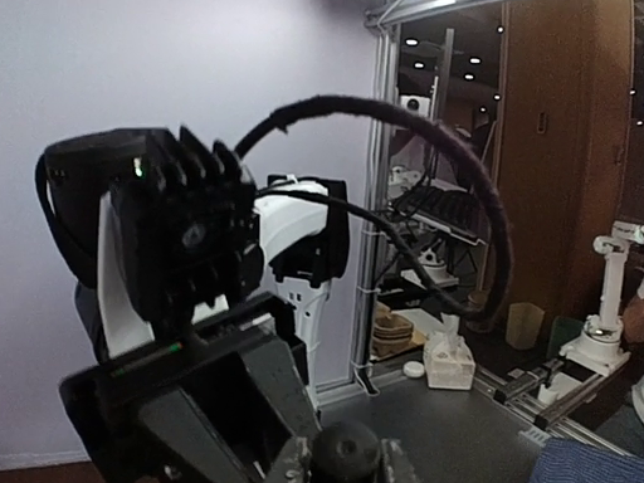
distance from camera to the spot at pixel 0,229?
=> Roughly 19.4 in from the viewpoint.
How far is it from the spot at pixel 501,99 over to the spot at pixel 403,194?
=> About 96.2 in.
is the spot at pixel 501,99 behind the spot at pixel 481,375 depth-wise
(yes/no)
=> Yes
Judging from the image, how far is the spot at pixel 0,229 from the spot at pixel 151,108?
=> About 11.3 in apart.
